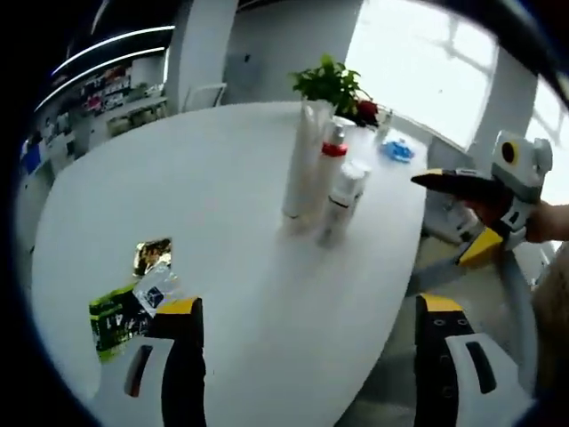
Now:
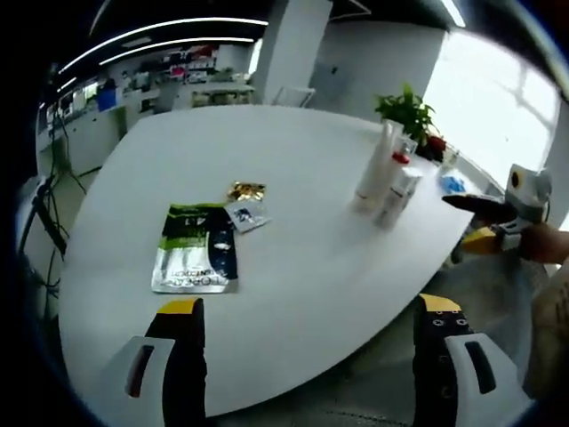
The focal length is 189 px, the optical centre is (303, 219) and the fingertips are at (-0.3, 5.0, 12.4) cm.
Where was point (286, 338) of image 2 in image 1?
out of view
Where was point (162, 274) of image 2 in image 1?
out of view
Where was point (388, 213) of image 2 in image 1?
[333, 230]
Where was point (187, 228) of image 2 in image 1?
[111, 332]
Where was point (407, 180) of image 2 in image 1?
[351, 182]
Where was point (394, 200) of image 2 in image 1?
[338, 213]
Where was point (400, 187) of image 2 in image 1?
[343, 194]
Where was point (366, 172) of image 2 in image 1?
[291, 182]
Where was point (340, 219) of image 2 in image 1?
[272, 256]
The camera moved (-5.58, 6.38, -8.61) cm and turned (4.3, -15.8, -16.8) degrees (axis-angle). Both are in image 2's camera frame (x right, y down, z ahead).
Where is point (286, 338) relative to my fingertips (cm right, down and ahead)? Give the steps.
Same point in image 1: out of view, so can't triangulate
Estimated depth: about 17.0 cm
Right of the camera: about -1.7 cm
Down from the camera: about 12.6 cm
Offset = (right, down, depth) - fingertips = (-1.7, 12.6, 17.0) - (-0.3, 5.0, 12.4) = (-1.4, 7.6, 4.6) cm
Would the fingertips close on that exact spot? no
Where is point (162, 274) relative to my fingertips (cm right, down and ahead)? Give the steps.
Same point in image 1: out of view, so can't triangulate
Estimated depth: about 17.8 cm
Right of the camera: about -17.5 cm
Down from the camera: about 6.9 cm
Offset = (right, down, depth) - fingertips = (-17.5, 6.9, 17.8) - (-0.3, 5.0, 12.4) = (-17.2, 1.9, 5.4) cm
Would the fingertips close on that exact spot? no
